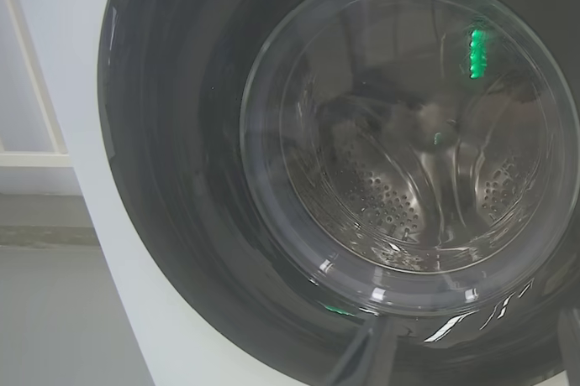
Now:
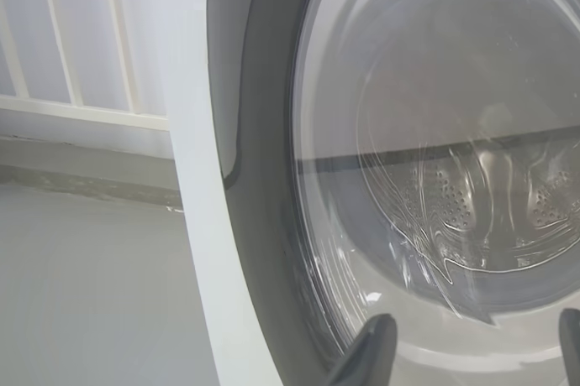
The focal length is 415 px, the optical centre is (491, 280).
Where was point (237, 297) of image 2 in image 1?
[174, 333]
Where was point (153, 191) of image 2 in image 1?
[89, 233]
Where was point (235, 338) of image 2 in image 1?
[180, 375]
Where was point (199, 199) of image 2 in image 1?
[117, 236]
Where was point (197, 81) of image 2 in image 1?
[94, 115]
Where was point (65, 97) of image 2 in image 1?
out of view
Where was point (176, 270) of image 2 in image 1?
[123, 312]
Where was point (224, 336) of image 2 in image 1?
[167, 375]
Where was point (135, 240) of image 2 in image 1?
[76, 285]
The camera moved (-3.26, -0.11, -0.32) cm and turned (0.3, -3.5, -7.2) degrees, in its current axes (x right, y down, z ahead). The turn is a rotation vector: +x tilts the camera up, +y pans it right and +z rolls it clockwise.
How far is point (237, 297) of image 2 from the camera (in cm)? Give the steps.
Same point in image 1: (174, 333)
Lens distortion: too large to triangulate
Depth by eye: about 45.1 cm
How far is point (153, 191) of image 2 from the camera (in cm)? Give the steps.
Same point in image 1: (89, 233)
Lens distortion: too large to triangulate
Depth by eye: about 121.8 cm
